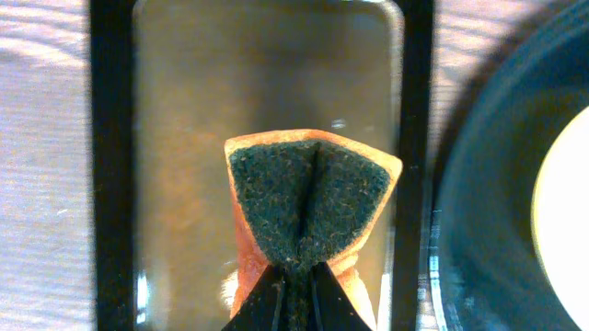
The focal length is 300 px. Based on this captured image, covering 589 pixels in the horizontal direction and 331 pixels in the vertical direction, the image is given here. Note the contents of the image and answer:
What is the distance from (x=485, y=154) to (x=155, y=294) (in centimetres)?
24.7

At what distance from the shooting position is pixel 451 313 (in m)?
0.210

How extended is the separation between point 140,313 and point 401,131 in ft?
0.703

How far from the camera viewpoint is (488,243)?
21.2cm

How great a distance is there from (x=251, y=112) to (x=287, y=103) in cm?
2.5

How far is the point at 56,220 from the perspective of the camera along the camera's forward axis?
0.656 feet

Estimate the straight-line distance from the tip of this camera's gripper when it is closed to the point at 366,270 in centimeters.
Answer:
12.9

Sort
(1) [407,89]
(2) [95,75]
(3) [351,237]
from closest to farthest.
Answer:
(3) [351,237] < (2) [95,75] < (1) [407,89]

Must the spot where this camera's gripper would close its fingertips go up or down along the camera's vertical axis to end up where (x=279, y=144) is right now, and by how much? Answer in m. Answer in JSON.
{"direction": "up", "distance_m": 0.041}

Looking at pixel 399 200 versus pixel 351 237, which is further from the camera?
pixel 399 200

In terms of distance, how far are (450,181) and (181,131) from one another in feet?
0.594

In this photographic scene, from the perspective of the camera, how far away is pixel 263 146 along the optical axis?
0.095 metres

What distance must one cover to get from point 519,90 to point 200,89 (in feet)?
0.714

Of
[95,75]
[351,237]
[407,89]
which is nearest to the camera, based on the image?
[351,237]

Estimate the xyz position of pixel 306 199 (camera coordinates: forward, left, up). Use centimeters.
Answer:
(9.2, -0.3, -1.0)

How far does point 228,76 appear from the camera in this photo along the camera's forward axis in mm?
196

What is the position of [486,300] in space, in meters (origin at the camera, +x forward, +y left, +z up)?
(0.214, -0.137, -0.097)

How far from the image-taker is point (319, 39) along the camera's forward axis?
197 millimetres

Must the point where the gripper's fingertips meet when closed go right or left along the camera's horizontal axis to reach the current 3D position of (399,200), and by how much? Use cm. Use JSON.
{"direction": "right", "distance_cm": 6.9}

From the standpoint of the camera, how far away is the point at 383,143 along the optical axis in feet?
0.665

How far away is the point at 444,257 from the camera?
0.207m

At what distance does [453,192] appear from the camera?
8.07 inches

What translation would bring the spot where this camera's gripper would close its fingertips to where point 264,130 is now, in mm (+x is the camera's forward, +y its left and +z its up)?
(104, 21, 58)

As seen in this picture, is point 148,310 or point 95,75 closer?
point 95,75

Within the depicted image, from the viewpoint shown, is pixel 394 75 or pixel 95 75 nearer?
pixel 95 75

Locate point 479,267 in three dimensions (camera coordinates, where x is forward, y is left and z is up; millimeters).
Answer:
(212, -130, -72)

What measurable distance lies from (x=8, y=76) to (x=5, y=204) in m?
0.084
